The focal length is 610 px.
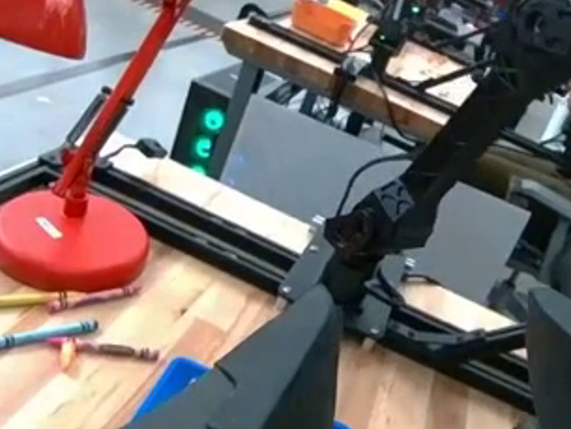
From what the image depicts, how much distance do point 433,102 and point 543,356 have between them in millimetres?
1710

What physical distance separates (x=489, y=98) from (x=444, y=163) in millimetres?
81

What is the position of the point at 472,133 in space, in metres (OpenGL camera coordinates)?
(0.177, 0.076, -0.554)

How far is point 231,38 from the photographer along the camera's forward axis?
173.8 centimetres

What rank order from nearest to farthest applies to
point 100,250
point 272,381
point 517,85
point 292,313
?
point 272,381 < point 292,313 < point 517,85 < point 100,250

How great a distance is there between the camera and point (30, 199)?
2.219ft

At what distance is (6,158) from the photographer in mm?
2490

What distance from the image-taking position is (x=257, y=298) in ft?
2.270

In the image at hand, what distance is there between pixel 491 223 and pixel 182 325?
1.224 meters

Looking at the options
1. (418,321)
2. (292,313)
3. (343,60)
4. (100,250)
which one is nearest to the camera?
(292,313)

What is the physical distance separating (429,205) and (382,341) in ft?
0.572

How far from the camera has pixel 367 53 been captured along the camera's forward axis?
1867 mm

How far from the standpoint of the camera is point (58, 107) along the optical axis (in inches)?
118.38

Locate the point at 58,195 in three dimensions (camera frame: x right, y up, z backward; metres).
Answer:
(-0.216, 0.018, -0.629)

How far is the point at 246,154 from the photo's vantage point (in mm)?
1757

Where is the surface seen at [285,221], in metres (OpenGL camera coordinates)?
(0.003, -0.010, -0.845)

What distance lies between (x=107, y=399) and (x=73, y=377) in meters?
0.035

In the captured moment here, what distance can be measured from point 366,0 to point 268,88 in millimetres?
1570

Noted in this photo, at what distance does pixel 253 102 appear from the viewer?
66.95 inches

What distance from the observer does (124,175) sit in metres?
0.793

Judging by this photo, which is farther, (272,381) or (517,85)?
(517,85)

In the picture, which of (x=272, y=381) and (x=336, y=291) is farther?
(x=336, y=291)

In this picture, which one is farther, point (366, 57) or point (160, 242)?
point (366, 57)
